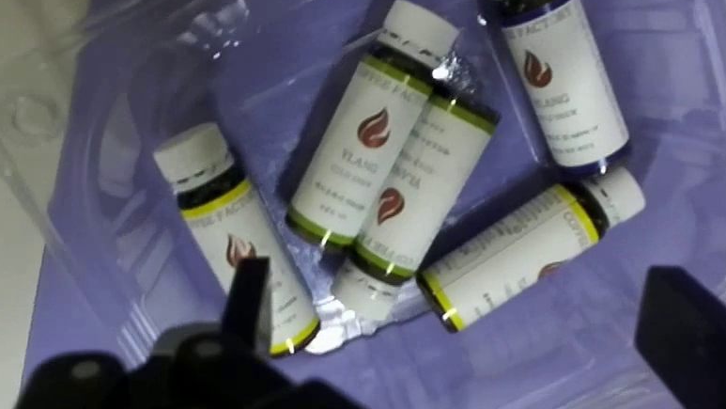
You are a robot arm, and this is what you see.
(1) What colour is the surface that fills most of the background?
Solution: The surface is purple.
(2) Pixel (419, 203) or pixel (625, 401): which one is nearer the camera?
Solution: Pixel (419, 203).
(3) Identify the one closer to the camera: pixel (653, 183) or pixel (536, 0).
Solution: Pixel (536, 0).
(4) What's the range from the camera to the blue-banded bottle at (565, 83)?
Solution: About 216 millimeters.
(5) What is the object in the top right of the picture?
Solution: a small labelled bottle
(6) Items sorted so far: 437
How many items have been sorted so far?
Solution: 437 items
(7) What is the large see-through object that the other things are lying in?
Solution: It is a clear plastic tray or container.
